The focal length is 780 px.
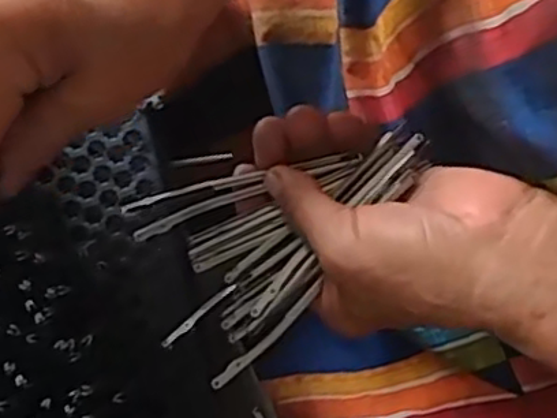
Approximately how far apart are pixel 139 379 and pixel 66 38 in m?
0.137

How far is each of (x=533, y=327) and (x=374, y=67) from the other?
0.600ft

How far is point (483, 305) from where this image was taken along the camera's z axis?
0.941 ft

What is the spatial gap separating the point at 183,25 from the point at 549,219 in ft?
0.498

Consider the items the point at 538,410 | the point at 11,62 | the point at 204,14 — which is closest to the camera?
the point at 11,62

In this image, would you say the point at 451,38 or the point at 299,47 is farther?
the point at 299,47

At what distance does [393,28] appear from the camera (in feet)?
1.237

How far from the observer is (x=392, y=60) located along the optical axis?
1.276 ft

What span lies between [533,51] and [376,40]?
5.62 inches

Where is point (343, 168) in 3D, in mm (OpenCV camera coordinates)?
(29, -18, 350)

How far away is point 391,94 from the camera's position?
1.336 feet

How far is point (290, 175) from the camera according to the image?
1.086ft

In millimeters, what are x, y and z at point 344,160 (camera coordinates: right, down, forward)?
(29, -21, 348)

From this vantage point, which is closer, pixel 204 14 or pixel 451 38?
pixel 204 14

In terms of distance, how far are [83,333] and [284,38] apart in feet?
0.701

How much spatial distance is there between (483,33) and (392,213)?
0.079m

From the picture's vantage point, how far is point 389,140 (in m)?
0.346

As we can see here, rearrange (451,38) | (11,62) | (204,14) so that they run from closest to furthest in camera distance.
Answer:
(11,62) < (204,14) < (451,38)

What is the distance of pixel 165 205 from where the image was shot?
347 mm

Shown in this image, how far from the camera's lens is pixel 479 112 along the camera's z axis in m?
0.317

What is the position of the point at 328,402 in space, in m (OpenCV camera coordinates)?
(0.032, 0.126, 0.512)

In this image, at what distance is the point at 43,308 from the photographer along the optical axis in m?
0.305

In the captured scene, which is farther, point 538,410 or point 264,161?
point 538,410
